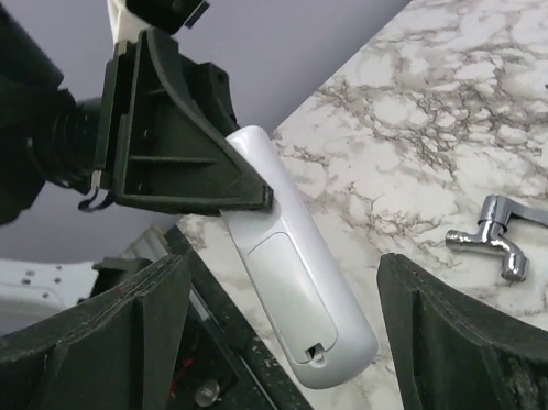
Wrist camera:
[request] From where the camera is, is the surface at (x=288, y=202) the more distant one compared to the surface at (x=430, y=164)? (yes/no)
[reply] No.
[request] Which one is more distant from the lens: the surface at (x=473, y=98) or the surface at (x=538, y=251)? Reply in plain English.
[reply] Out of the surface at (x=473, y=98) and the surface at (x=538, y=251), the one further from the camera is the surface at (x=473, y=98).
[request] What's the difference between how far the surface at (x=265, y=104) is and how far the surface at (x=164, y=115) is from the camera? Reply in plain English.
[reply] The range offset of the surface at (x=265, y=104) beyond the surface at (x=164, y=115) is 54.5 centimeters.
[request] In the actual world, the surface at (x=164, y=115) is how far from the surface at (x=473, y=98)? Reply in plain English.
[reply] The distance of the surface at (x=164, y=115) from the surface at (x=473, y=98) is about 45.1 centimeters.
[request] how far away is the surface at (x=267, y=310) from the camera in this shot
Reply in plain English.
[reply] The camera is separated from the surface at (x=267, y=310) by 21.1 centimeters.
